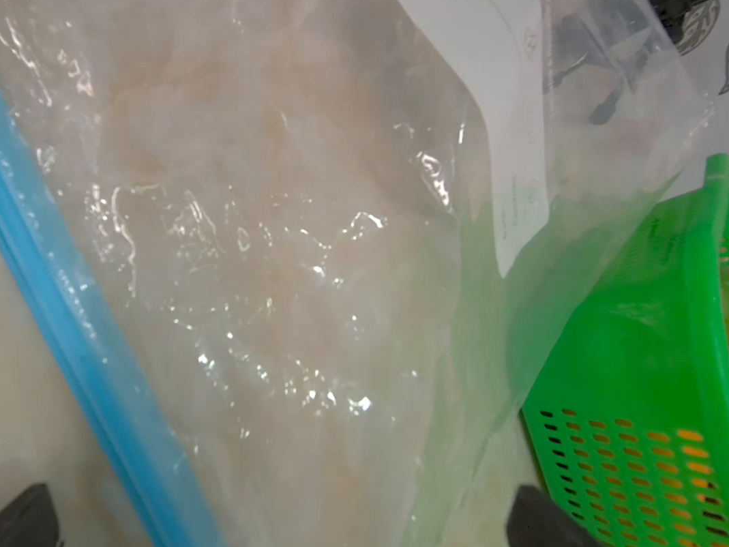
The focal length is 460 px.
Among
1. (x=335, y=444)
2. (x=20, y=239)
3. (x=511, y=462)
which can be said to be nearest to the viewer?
(x=20, y=239)

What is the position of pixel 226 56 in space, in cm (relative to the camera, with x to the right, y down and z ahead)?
(-4.9, -7.1, 15.2)

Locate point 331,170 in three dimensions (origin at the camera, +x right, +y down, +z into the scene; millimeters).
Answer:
(-15, -39, 184)

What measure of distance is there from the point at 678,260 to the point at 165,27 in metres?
0.24

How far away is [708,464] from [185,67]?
24.9 cm

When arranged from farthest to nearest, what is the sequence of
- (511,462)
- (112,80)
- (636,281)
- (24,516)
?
(511,462) > (636,281) > (112,80) > (24,516)

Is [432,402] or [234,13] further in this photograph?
[432,402]

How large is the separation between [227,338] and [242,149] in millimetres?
60

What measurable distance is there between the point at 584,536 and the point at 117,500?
0.10m

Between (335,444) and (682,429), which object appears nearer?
(335,444)

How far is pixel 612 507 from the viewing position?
10.12 inches

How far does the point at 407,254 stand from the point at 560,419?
126 millimetres

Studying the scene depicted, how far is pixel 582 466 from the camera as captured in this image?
0.868 ft

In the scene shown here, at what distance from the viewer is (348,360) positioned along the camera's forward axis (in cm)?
17.8

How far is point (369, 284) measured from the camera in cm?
19.3

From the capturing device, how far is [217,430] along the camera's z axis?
0.13 metres

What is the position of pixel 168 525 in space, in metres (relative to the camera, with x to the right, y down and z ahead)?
(-0.053, 0.063, 0.118)

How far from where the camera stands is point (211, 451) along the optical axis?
13.0 centimetres

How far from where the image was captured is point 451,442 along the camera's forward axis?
8.97 inches

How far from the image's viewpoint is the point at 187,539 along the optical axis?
0.12m

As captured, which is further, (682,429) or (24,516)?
(682,429)

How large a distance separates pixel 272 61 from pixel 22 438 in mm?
140

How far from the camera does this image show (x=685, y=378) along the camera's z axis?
0.714 feet
